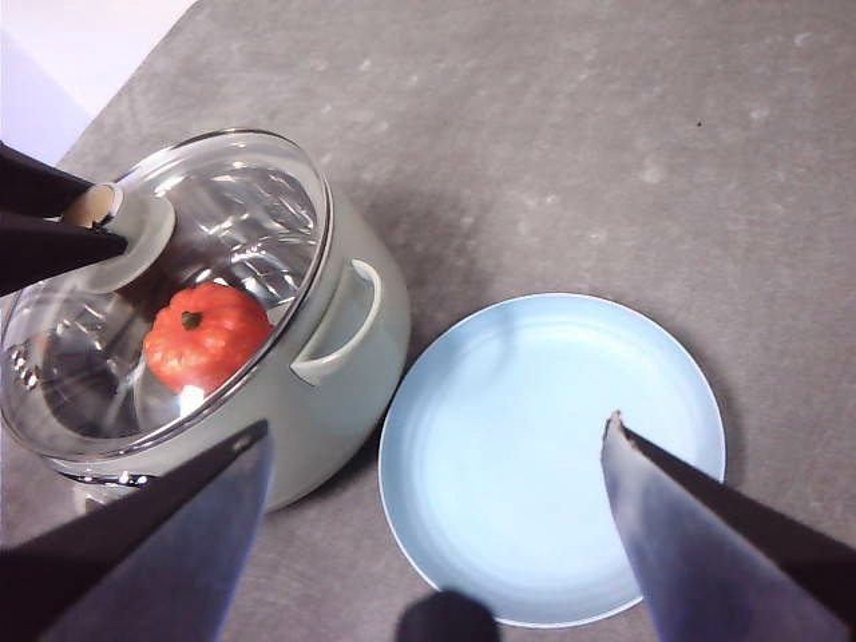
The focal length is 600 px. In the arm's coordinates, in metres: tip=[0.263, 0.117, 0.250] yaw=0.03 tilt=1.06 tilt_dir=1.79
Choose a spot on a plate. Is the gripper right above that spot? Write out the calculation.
Plate: pixel (535, 455)
Spot straight below the gripper: (575, 637)
Error right in the picture ~ -0.010 m
Error up in the picture ~ 0.098 m
Picture right, in the arm's axes = (cos(yaw), sin(yaw)) = (cos(0.03), sin(0.03)) = (1.000, 0.030)
Picture up, in the arm's axes = (-sin(yaw), cos(yaw)) = (-0.030, 1.000)
Move = error right * picture right + error up * picture up = -0.010 * (1.000, 0.030) + 0.098 * (-0.030, 1.000) = (-0.013, 0.098) m
Goal = tip + move = (0.263, 0.117) + (-0.013, 0.098) = (0.250, 0.215) m
Length of the move = sqrt((-0.013)**2 + 0.098**2) = 0.099 m
Lined up (within 0.02 m)? 0.099 >= 0.02, so no
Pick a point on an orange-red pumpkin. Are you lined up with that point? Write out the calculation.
Orange-red pumpkin: pixel (205, 335)
Spot straight below the gripper: (575, 637)
Error right in the picture ~ -0.193 m
Error up in the picture ~ 0.159 m
Picture right, in the arm's axes = (cos(yaw), sin(yaw)) = (cos(0.03), sin(0.03)) = (1.000, 0.030)
Picture up, in the arm's axes = (-sin(yaw), cos(yaw)) = (-0.030, 1.000)
Move = error right * picture right + error up * picture up = -0.193 * (1.000, 0.030) + 0.159 * (-0.030, 1.000) = (-0.198, 0.153) m
Goal = tip + move = (0.263, 0.117) + (-0.198, 0.153) = (0.065, 0.270) m
Length of the move = sqrt((-0.198)**2 + 0.153**2) = 0.250 m
Lined up (within 0.02 m)? 0.250 >= 0.02, so no
